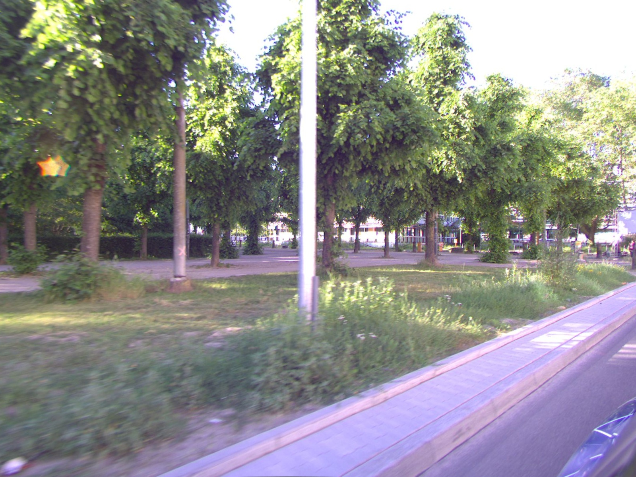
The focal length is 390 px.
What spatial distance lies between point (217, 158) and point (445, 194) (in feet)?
31.0

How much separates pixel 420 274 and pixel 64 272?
1013cm

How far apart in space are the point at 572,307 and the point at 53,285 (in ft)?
32.0

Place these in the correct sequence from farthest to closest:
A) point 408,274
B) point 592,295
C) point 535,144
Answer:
1. point 535,144
2. point 408,274
3. point 592,295

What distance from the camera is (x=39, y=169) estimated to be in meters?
12.1

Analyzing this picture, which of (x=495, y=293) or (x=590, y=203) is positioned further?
(x=590, y=203)

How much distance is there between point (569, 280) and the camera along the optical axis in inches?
376

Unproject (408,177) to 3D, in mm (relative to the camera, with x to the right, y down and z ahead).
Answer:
(3126, -2062, 14084)

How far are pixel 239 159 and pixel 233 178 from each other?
15.8 ft

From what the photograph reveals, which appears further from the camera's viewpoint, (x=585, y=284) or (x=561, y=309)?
(x=585, y=284)

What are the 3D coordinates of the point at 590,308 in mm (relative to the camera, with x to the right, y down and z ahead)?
(5058, 1247, 7747)

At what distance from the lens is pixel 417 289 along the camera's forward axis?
987 cm

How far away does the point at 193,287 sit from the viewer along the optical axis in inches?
364

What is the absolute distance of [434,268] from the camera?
16076 mm

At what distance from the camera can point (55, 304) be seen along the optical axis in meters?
6.91

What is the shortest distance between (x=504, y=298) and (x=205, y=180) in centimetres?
1271

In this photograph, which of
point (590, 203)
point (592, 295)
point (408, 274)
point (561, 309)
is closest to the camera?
point (561, 309)

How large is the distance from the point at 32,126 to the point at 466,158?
50.7 feet

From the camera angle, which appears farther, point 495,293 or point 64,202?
point 64,202

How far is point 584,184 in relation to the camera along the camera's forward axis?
2650 cm

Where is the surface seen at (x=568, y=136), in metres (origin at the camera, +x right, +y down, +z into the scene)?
(19.56, -7.73, 32.36)

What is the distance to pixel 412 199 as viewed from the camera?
53.4 ft

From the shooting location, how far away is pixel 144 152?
19365 mm
